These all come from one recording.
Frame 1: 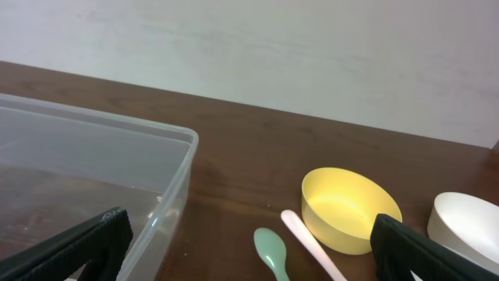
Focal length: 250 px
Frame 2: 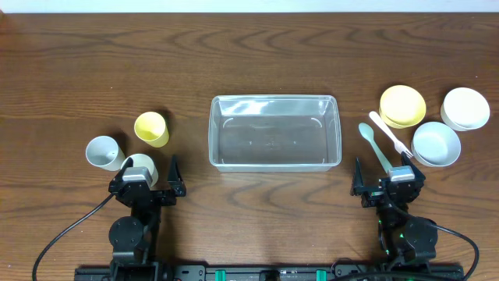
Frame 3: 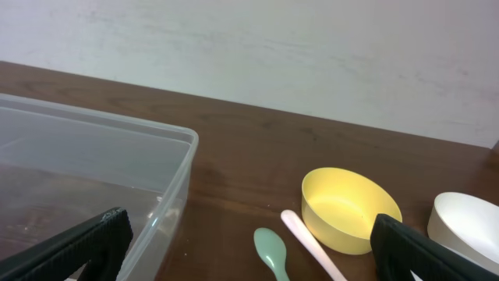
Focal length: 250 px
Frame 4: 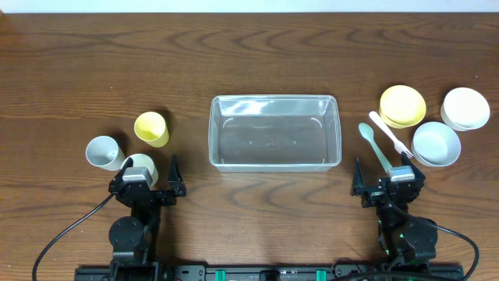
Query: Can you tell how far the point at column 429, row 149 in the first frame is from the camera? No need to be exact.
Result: It's about 22 inches away.
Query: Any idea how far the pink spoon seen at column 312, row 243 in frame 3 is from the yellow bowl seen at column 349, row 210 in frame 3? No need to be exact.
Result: 4 inches or so.
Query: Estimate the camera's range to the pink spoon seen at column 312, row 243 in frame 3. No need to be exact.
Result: Close to 11 inches.
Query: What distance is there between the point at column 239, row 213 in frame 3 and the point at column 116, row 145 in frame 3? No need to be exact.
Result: approx 7 inches
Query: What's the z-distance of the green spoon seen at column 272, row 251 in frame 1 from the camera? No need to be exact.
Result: I'd say 11 inches.
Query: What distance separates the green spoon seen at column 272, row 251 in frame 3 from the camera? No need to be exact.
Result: Somewhere near 11 inches.
